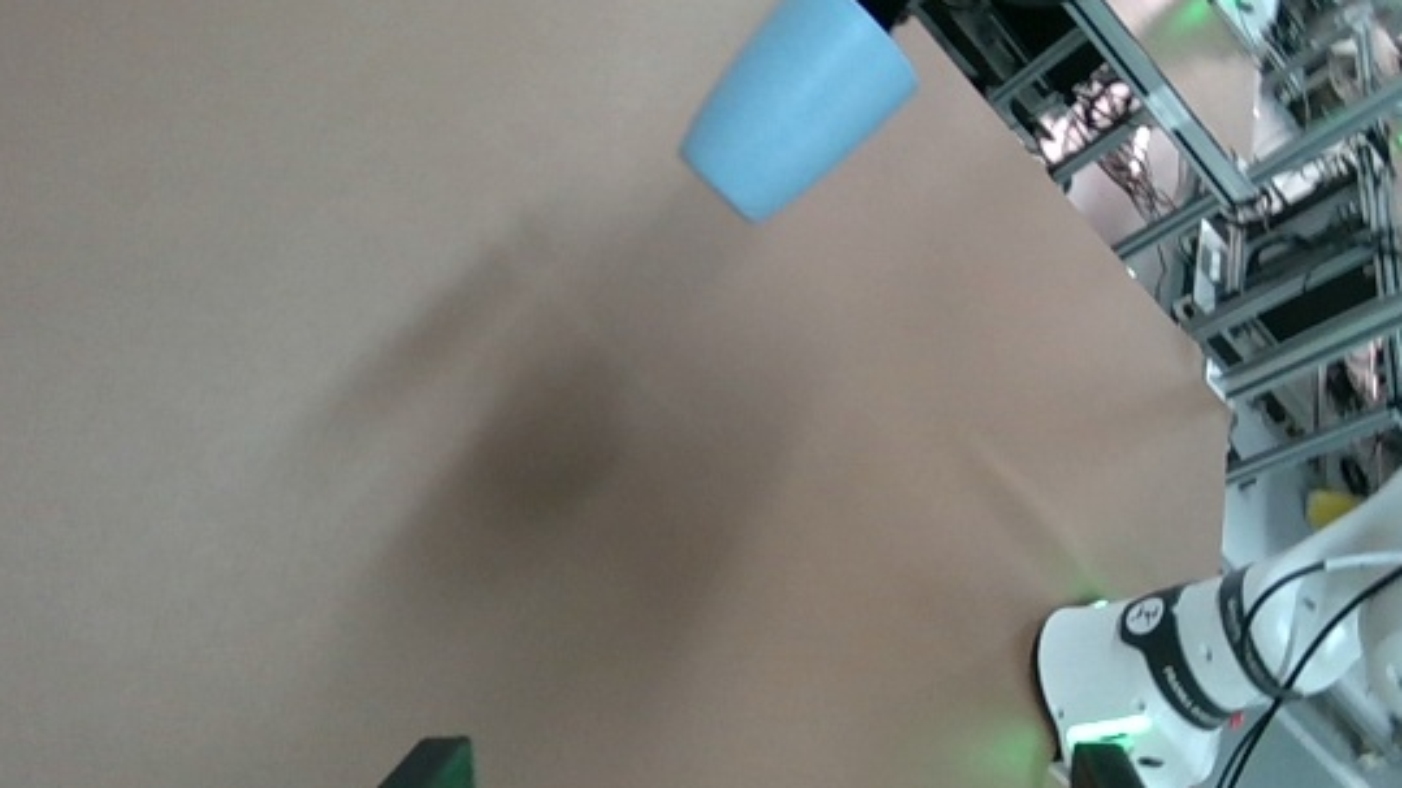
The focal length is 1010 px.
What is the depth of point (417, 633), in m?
0.579
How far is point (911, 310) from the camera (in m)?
1.029
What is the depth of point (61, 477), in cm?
49.5
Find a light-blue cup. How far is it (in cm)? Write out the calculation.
Location: (818, 79)
Opposite edges: (709, 183), (873, 20)
Size in pixels = sqrt((873 - 709)^2 + (183 - 20)^2) = 231 px
Physical size ≈ 11.1 cm
Depth = focal length * physical size / size in pixels = 1010 * 11.1 / 231 = 48.5 cm
